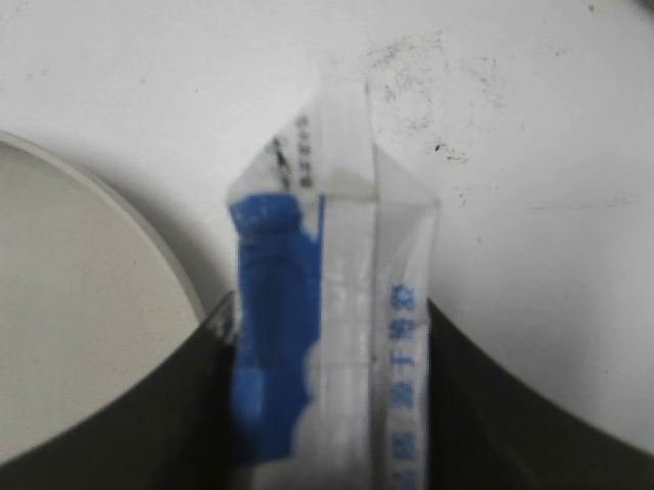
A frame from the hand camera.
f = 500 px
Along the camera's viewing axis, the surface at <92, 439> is 7 cm out.
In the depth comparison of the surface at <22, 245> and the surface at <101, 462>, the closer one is the surface at <101, 462>.
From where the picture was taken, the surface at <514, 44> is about 18 cm away.
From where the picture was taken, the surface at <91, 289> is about 19 cm away.
